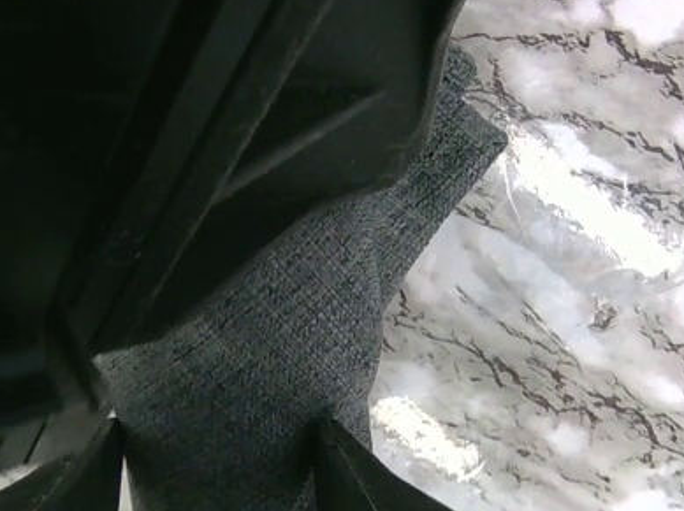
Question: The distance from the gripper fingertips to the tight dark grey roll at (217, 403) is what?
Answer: 0.015 m away.

